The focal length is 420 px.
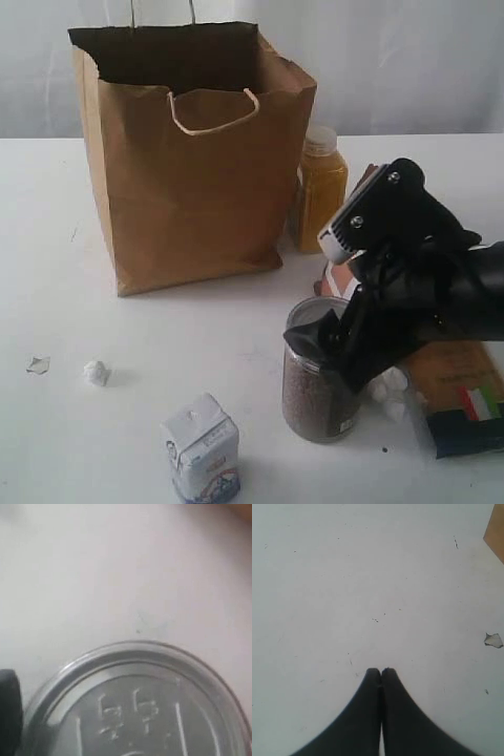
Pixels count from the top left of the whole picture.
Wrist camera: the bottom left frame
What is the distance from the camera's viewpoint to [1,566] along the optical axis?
0.29m

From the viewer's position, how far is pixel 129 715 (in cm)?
13.3

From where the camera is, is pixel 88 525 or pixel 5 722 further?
pixel 88 525

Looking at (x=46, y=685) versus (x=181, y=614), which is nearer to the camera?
(x=46, y=685)

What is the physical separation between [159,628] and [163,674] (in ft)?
0.46

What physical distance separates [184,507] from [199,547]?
3.6cm

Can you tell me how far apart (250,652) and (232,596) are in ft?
0.13

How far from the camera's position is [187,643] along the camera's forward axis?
271mm

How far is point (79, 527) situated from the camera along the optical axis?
0.989 feet

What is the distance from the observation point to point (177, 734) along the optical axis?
0.431 ft

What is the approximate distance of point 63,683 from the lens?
0.14 meters

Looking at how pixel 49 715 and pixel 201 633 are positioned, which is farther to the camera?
pixel 201 633

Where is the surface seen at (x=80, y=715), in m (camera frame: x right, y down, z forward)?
(-0.013, 0.026, 0.133)

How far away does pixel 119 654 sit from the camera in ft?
0.45

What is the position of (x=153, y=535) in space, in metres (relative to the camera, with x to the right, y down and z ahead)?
(0.019, -0.068, 0.300)

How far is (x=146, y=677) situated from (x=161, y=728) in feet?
0.05

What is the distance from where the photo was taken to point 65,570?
28.9 cm

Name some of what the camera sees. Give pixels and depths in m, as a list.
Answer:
- silver pull-tab lid (138, 739): 0.131 m
